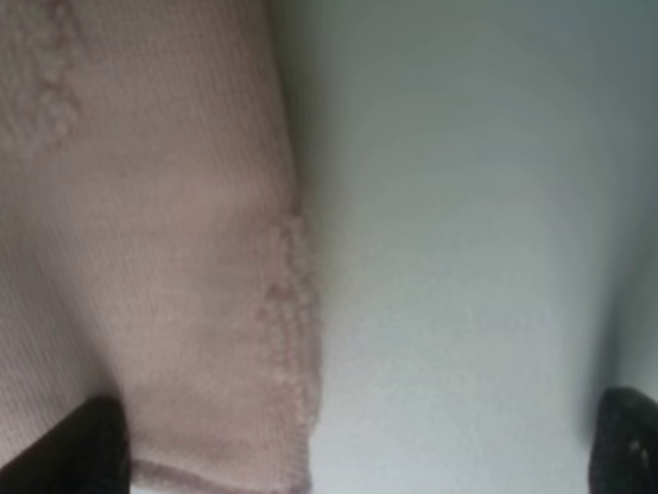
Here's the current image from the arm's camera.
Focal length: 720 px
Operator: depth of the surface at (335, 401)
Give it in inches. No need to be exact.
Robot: approximately 5 in
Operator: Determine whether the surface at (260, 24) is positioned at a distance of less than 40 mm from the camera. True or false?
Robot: false
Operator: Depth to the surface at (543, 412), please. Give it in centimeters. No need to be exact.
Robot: approximately 12 cm
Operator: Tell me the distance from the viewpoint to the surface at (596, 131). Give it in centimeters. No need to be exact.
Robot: approximately 10 cm
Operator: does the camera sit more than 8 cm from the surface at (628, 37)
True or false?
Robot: true
